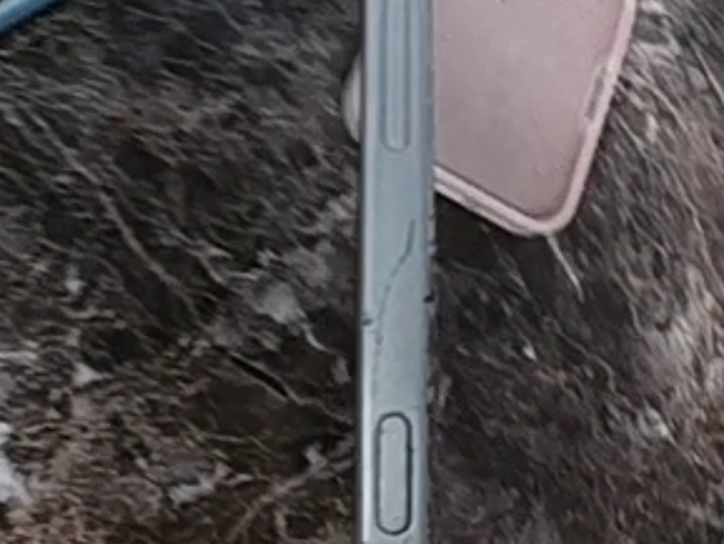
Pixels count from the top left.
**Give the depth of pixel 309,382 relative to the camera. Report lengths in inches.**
8.5 inches.

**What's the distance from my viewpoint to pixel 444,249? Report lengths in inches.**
9.4 inches.

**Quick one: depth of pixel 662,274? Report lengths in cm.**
27.5 centimeters.

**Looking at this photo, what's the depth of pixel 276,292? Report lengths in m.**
0.215 meters.

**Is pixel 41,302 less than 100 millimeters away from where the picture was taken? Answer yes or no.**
No.

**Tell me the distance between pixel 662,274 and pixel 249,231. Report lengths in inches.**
5.6 inches.

